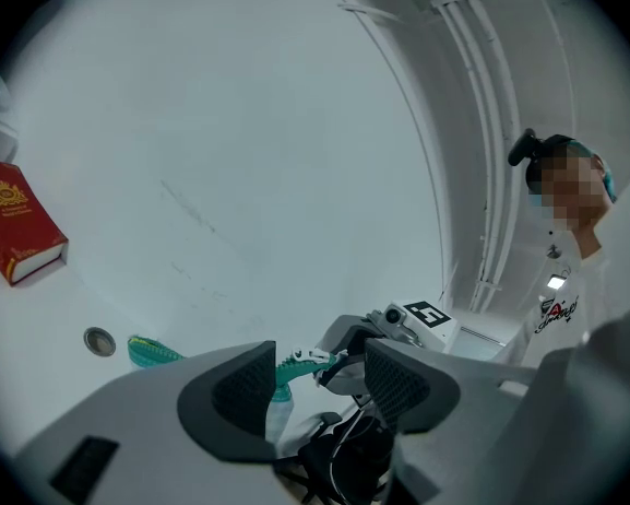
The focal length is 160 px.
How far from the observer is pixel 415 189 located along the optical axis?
0.807m

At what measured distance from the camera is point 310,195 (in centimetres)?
47.2

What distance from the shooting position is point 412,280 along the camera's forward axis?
993 millimetres

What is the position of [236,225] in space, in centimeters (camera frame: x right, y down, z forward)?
(-19.1, -6.5, 38.0)

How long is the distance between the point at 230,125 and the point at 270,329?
0.576 m

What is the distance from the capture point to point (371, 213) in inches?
24.92

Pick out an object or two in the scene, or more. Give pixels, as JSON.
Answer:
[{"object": "green zipper", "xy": [150, 352]}]

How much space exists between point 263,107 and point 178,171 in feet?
0.859

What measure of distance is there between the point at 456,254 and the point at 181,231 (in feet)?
8.387

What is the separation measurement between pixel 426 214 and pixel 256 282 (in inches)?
42.26

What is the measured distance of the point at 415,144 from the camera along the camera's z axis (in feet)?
2.431

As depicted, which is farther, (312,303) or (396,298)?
(396,298)

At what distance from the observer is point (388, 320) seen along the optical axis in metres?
0.188

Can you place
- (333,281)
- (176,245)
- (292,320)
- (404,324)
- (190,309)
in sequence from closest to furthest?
(404,324) → (176,245) → (190,309) → (292,320) → (333,281)

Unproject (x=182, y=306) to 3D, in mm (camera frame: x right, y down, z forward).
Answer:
(-328, 131, 338)

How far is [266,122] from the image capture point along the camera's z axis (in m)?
0.358

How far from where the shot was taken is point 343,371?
0.103 meters

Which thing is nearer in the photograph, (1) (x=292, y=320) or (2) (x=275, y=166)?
(2) (x=275, y=166)
